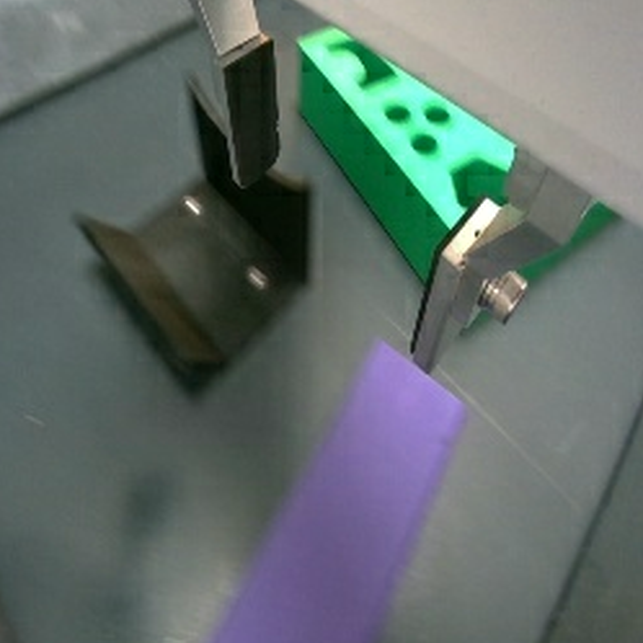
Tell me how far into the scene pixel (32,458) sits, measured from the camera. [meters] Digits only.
0.231

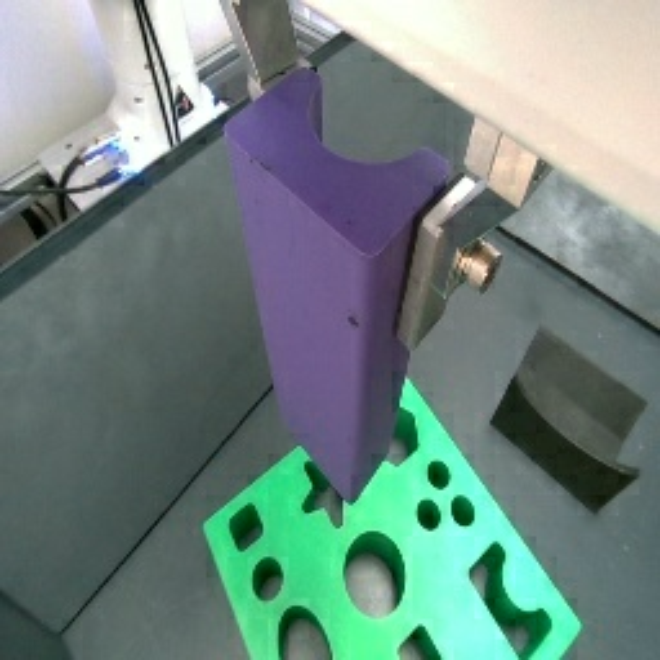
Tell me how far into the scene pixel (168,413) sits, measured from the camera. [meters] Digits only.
0.412

